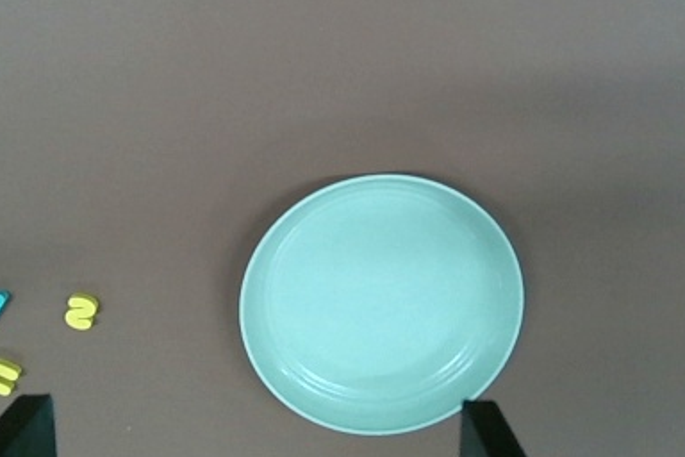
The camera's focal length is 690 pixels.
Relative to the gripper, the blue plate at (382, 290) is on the right.
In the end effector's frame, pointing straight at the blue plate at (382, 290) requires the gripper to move down.
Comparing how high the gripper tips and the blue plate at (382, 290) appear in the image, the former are lower.
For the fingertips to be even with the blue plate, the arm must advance 0.33 metres.
